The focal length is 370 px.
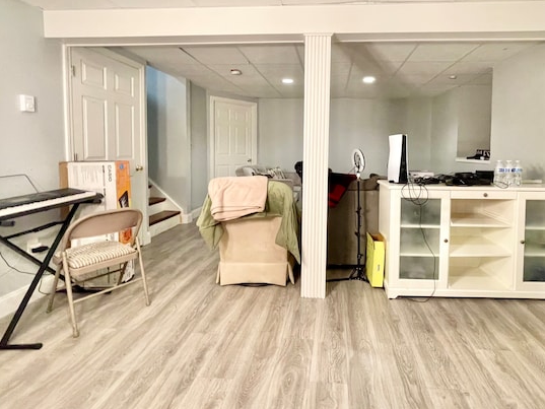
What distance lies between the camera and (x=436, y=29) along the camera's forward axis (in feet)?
8.57

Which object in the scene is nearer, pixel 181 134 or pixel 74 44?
pixel 74 44

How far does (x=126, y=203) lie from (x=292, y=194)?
1.40 meters

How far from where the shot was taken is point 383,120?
699 cm

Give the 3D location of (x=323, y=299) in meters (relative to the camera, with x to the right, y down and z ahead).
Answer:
(0.39, 0.73, 2.84)

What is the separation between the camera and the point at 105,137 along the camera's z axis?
11.8 ft

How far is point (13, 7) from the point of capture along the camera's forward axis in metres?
2.56

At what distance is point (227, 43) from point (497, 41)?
213 cm

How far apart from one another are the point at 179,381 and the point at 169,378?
6 centimetres

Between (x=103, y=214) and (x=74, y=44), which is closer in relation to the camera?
(x=103, y=214)

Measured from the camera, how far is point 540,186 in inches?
108

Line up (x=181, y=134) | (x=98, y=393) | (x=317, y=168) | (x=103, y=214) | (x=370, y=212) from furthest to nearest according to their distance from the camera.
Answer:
(x=181, y=134), (x=370, y=212), (x=317, y=168), (x=103, y=214), (x=98, y=393)

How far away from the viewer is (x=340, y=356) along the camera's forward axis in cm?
204

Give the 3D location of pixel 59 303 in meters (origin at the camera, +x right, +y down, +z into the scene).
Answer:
(-1.58, 0.74, 2.76)

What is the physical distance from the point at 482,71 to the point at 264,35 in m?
2.95

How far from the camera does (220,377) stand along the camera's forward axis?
1.86m

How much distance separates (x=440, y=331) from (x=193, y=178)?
168 inches

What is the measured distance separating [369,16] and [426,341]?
223 cm

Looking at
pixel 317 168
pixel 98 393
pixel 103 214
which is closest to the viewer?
pixel 98 393

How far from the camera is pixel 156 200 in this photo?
211 inches

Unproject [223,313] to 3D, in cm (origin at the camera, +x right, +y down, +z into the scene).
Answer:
(-34, 76, 261)

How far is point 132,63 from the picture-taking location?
12.9ft

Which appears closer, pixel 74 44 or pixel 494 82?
pixel 74 44
